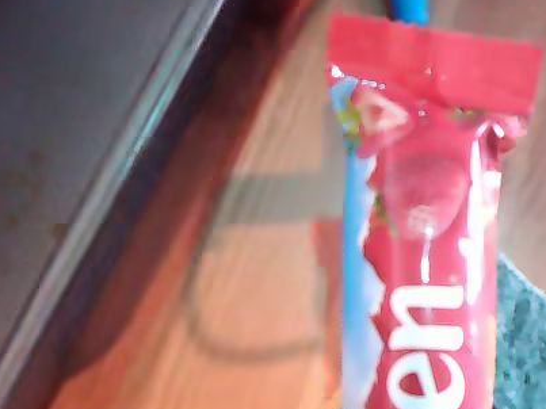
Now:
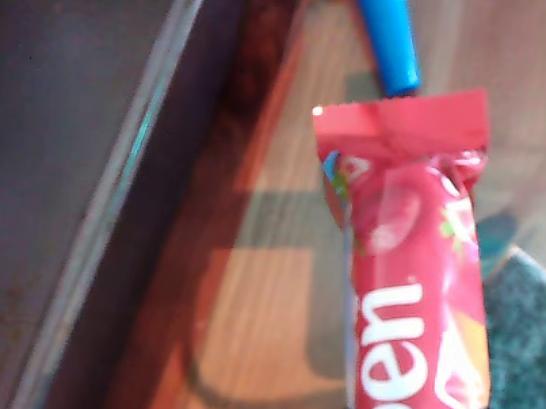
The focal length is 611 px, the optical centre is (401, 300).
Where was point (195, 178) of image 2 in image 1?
[216, 78]
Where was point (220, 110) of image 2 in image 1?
[244, 21]
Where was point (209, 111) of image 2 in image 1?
[236, 20]
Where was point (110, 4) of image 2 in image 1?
out of view
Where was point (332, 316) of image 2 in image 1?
[327, 213]
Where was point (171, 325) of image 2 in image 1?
[182, 204]
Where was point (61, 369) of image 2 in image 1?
[116, 200]
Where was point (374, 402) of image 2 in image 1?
moved
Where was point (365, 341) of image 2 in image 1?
moved
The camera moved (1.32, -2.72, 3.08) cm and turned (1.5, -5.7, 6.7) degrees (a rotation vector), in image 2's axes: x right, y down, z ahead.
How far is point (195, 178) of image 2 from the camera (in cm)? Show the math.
Same point in image 1: (216, 78)
Lens distortion: small
Corrected for the turn = (216, 78) rotated by (-1.5, 5.7, -6.7) degrees = (259, 120)
Shift in x = 259 - 195 = 64 px
Pixels from centre = 259 - 401 = -142 px
Depth = (focal length · move right - pixels from centre · move ahead) / shift = (611 · 1.32 - (-142) · 3.08) / 64 = (806.52 - (-437.36)) / 64 = 1243.88 / 64 = 19.4 cm
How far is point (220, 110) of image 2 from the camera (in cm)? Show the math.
Same point in image 1: (244, 21)
Lens distortion: small
Corrected for the turn = (244, 21) rotated by (-1.5, 5.7, -6.7) degrees = (279, 62)
Shift in x = 279 - 220 = 59 px
Pixels from centre = 279 - 401 = -122 px
Depth = (focal length · move right - pixels from centre · move ahead) / shift = (611 · 1.32 - (-122) · 3.08) / 59 = (806.52 - (-375.76)) / 59 = 1182.28 / 59 = 20.0 cm
